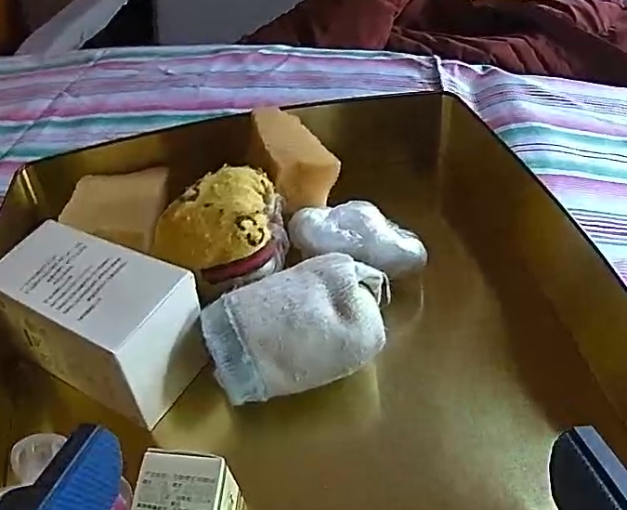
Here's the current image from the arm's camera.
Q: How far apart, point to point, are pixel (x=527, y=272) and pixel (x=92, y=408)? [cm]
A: 23.1 cm
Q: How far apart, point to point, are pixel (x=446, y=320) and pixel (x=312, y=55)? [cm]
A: 33.8 cm
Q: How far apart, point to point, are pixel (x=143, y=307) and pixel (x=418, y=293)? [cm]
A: 14.2 cm
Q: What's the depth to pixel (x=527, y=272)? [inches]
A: 11.5 in
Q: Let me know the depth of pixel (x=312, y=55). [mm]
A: 522 mm
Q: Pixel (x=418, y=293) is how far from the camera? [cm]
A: 29.0 cm
